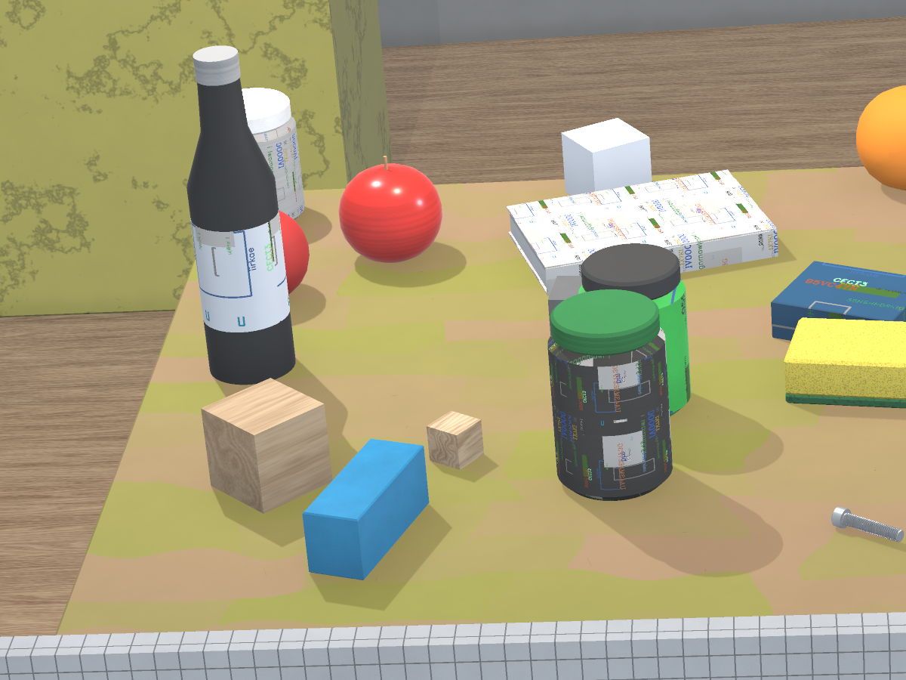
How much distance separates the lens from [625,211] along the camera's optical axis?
2.305 m

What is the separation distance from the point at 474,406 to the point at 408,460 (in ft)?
0.531

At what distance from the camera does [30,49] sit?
420.9 cm

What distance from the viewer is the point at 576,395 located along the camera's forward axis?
1.924 meters

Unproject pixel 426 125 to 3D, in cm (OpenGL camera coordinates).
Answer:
(-4.1, 33.8, -492.1)

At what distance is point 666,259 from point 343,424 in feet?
0.799

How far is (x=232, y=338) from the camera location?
213.1cm

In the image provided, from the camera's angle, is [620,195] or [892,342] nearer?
[892,342]

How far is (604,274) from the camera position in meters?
2.014

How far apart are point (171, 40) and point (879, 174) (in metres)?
2.003

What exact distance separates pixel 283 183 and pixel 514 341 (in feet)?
0.931

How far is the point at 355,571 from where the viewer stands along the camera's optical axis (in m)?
1.890

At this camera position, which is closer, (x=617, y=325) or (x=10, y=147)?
(x=617, y=325)

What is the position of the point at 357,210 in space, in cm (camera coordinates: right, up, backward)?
(-7.0, 9.4, -227.3)

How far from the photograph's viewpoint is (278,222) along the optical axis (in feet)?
6.957

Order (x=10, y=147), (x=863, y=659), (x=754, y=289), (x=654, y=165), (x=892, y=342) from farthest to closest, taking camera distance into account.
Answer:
(x=654, y=165)
(x=10, y=147)
(x=754, y=289)
(x=892, y=342)
(x=863, y=659)

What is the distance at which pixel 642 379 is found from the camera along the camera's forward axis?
6.294ft
